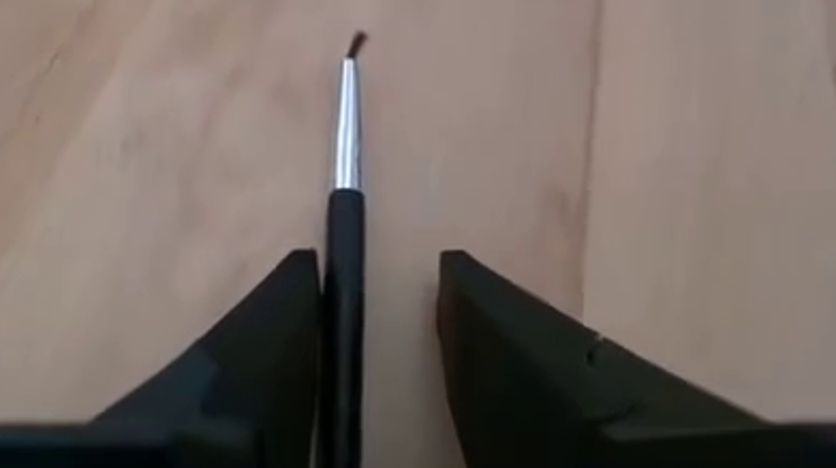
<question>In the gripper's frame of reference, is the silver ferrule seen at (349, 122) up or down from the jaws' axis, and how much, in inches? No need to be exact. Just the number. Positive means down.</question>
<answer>-1</answer>
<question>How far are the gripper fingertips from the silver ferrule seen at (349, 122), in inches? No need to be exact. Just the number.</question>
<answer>1</answer>
